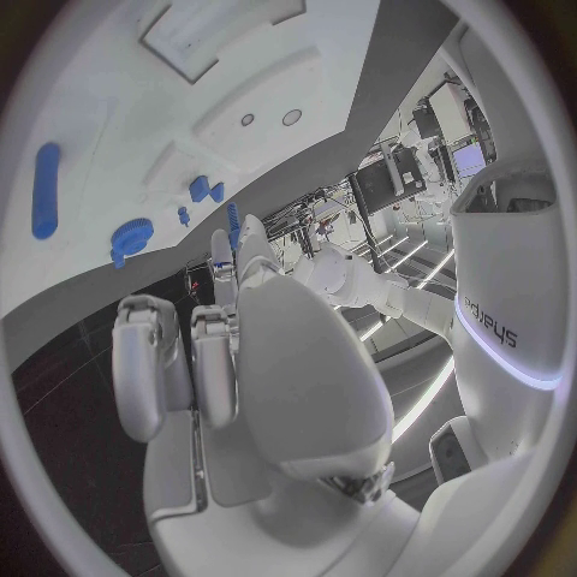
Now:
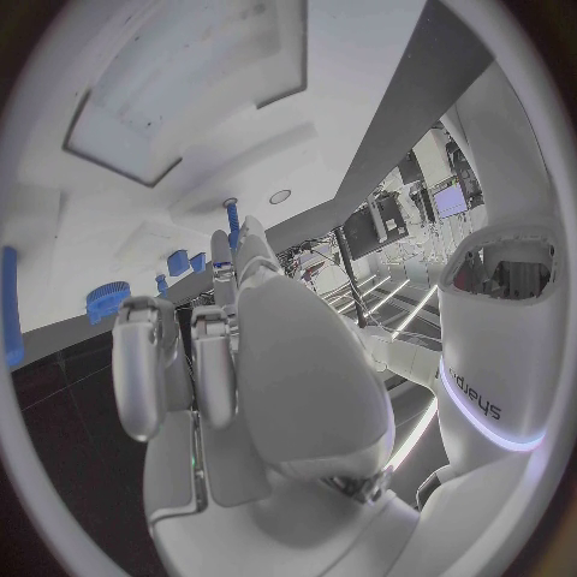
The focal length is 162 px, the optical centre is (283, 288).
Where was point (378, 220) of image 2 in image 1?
[394, 173]
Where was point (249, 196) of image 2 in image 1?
[265, 113]
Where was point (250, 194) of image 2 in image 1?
[266, 112]
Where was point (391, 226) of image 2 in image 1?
[408, 179]
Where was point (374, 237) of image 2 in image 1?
[391, 191]
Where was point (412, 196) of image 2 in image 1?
[431, 152]
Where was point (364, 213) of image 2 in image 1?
[380, 165]
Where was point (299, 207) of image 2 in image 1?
[312, 136]
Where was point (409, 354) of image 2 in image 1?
[425, 300]
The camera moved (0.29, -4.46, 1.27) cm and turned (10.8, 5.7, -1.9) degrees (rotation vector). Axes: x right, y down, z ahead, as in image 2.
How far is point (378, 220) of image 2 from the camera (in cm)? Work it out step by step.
Match in image 1: (394, 173)
Lens distortion: too large to triangulate
Estimated depth ≈ 110.7 cm
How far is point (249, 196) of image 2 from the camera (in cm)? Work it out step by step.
Match in image 1: (265, 113)
Lens distortion: too large to triangulate
Estimated depth ≈ 12.4 cm
